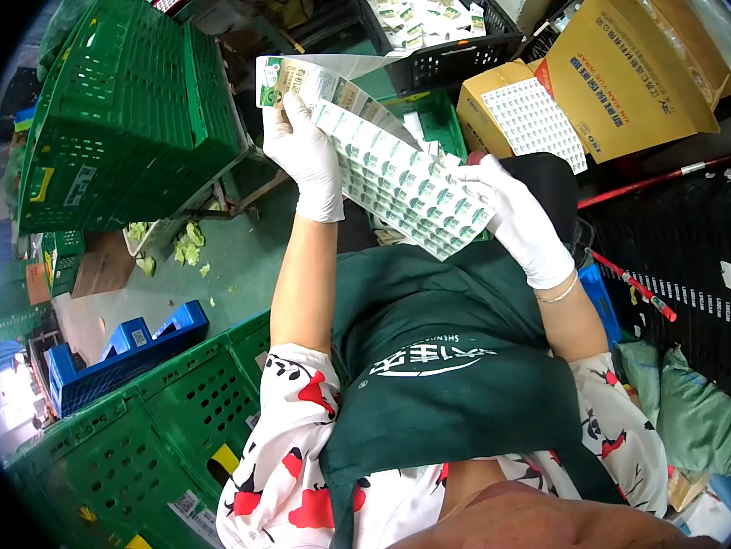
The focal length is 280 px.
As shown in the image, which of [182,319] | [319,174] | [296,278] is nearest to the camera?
[319,174]

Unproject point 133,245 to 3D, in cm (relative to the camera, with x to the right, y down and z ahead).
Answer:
(-131.1, -15.9, 117.0)

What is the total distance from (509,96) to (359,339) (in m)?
0.741

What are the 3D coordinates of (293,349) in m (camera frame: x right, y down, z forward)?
(-0.090, 0.093, 0.334)

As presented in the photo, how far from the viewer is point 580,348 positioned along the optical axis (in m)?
0.265

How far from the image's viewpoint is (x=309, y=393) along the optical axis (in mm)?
275

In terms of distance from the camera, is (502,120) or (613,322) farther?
(613,322)

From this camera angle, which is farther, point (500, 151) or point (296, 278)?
point (500, 151)

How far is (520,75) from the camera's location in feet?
1.869

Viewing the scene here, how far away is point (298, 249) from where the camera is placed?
1.034ft

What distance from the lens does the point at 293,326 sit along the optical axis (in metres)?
0.335

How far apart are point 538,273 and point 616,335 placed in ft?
3.201

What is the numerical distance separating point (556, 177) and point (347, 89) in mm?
358

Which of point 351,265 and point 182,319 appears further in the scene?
point 182,319

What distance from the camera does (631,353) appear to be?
27.03 inches

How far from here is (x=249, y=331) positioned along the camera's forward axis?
503 mm

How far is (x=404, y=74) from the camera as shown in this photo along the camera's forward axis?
628mm

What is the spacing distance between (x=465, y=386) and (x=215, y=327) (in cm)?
148.3

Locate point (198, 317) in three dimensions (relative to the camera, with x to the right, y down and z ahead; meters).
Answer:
(-0.917, 0.232, 1.331)

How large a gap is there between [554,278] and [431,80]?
0.721m

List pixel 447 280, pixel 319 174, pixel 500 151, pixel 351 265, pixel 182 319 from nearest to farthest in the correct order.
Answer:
pixel 319 174
pixel 447 280
pixel 351 265
pixel 500 151
pixel 182 319

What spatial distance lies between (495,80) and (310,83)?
652mm

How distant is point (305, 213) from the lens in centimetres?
30.0
